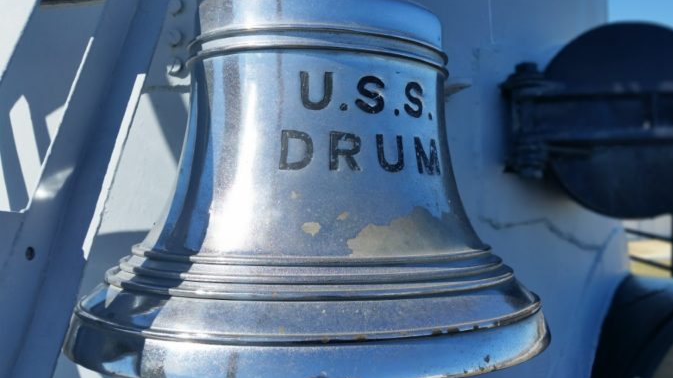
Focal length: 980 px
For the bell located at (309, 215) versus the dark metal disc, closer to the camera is the bell.
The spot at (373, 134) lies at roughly 67.5 cm from the camera.
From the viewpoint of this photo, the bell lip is 58.9 cm away.
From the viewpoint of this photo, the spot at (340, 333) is 59.6 cm away.
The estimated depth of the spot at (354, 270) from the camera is 62.7 cm.
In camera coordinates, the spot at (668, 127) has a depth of 99.1 cm.
